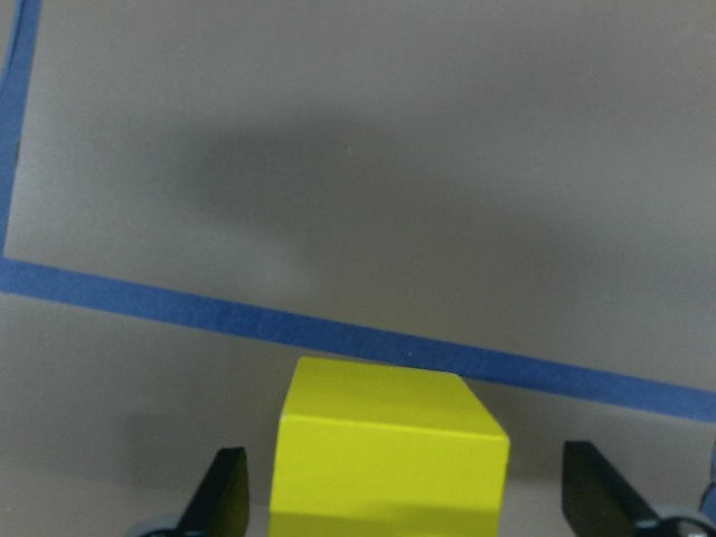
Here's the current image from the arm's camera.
I'm wondering how far point [263, 167] is from point [130, 371]. Report lengths in millimetres. Number only.
76
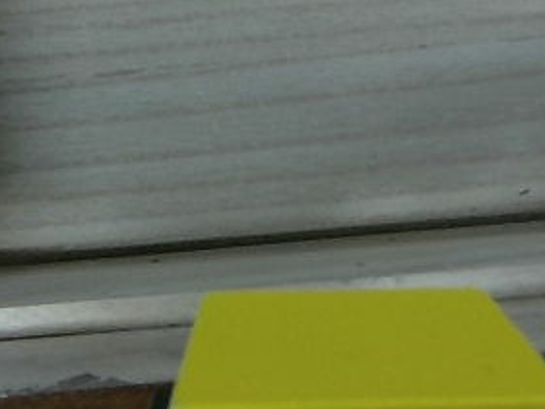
I'm wondering how far point [452, 76] is from point [99, 156]. Report lengths in millimetres. Number only.
109
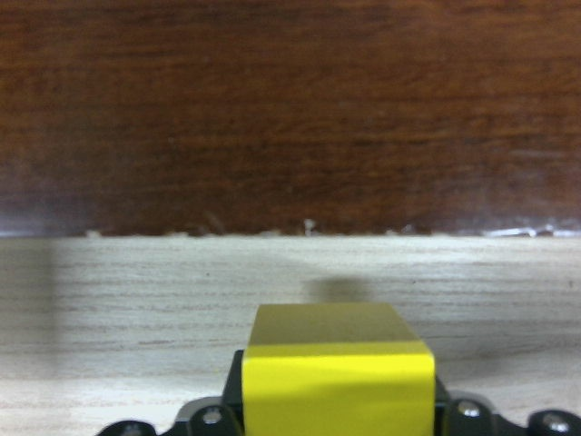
I'm wondering how far point [245, 97] is from point [265, 383]. Report lengths in millimetres. Number only.
69
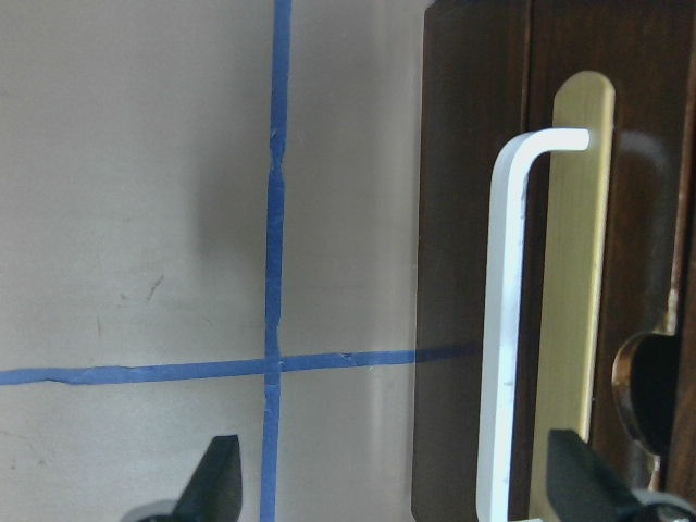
I'm wondering how far point [344, 454] is from point [594, 149]. Report lengths in millimetres. Number only.
263
